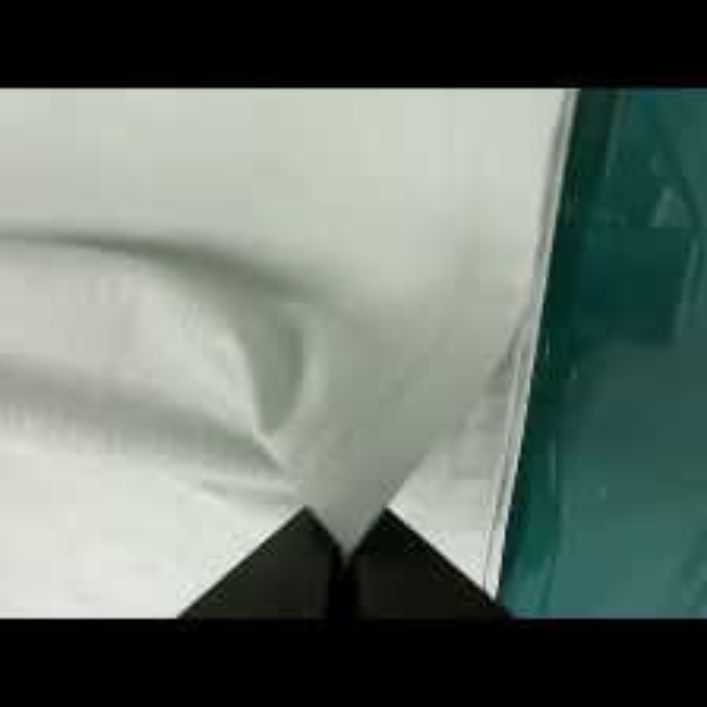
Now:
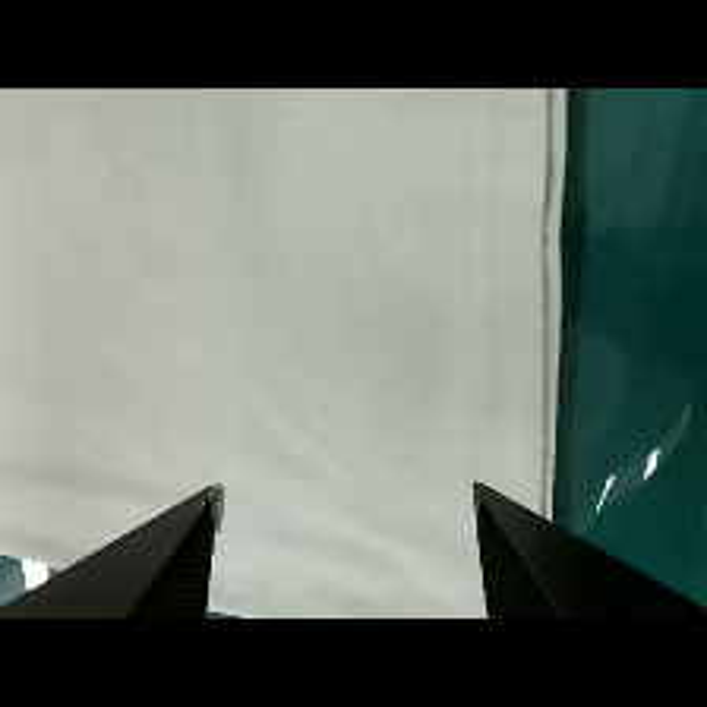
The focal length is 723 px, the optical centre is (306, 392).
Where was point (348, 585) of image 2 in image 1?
out of view
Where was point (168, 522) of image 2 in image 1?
on the gripper
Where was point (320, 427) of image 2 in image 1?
out of view
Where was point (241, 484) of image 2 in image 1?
out of view
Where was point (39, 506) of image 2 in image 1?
out of view
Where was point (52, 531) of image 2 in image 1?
out of view
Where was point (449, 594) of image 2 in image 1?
out of view
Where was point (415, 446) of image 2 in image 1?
out of view
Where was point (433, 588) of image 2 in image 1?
out of view
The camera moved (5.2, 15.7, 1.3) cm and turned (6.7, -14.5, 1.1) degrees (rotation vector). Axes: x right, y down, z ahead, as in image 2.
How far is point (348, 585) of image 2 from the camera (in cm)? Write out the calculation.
Same point in image 1: out of view, so can't triangulate
Estimated depth ≈ 28.5 cm
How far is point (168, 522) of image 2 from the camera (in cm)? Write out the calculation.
Same point in image 1: it moves with the camera, so can't triangulate
Estimated depth ≈ 14.5 cm
